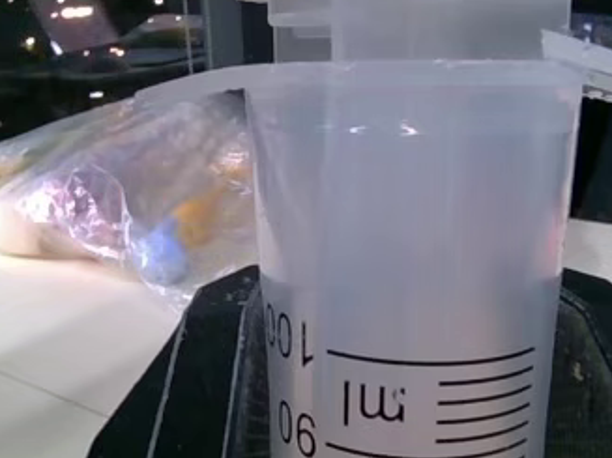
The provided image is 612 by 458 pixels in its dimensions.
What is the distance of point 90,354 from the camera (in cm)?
42.3

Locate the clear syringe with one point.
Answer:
(405,423)

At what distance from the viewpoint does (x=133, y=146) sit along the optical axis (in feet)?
1.60

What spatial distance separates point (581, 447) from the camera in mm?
73

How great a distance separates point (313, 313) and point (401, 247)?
1.2cm

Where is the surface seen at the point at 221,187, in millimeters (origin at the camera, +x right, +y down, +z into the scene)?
(-59, -28, 516)

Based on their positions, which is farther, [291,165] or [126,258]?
[126,258]

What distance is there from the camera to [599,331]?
0.07 meters

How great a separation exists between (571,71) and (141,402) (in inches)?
2.07

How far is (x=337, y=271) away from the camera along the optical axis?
0.07 m

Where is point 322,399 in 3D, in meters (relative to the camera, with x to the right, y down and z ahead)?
(0.002, 0.018, 0.077)

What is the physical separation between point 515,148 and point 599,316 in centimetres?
2.0

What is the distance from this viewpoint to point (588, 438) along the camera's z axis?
71 millimetres

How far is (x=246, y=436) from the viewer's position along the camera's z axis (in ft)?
0.22

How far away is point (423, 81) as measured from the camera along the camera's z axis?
0.07m

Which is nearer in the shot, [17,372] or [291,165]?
[291,165]

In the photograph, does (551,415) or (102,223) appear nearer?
(551,415)

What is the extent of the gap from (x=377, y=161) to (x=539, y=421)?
0.111ft
